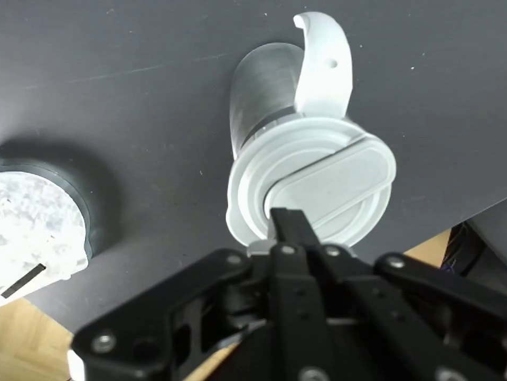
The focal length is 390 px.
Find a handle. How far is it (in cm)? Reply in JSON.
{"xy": [325, 80], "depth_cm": 20.1}
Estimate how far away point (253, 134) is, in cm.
22.5
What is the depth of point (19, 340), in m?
1.718
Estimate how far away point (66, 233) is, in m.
0.496
